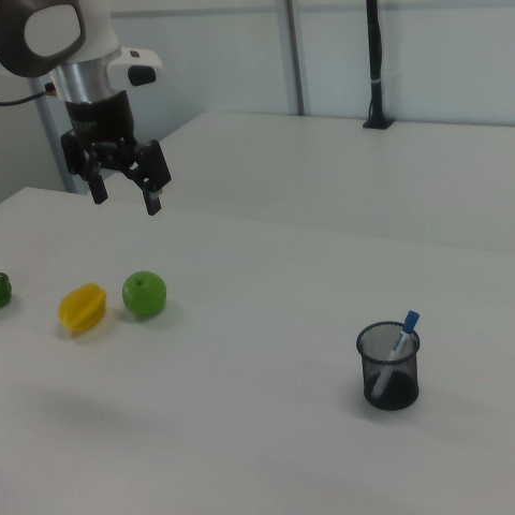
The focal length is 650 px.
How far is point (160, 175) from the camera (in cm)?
84.6
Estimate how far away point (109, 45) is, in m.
0.751
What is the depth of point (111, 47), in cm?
75.4
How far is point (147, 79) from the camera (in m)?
0.782
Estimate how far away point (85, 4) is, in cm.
70.8
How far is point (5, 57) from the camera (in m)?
0.644
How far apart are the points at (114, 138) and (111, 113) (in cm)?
3.3
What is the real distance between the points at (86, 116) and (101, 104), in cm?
2.3
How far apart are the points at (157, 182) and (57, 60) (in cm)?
19.8
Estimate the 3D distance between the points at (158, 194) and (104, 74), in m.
0.173
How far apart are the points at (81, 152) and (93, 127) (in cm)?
10.5
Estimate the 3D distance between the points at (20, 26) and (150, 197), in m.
0.279
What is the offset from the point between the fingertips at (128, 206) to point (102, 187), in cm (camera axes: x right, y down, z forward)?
-3.8, -2.8, 1.0
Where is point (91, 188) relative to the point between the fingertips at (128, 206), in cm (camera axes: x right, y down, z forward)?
-4.9, -2.5, -0.5
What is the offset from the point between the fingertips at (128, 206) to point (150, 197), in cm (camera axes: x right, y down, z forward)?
4.0, -0.8, -4.1
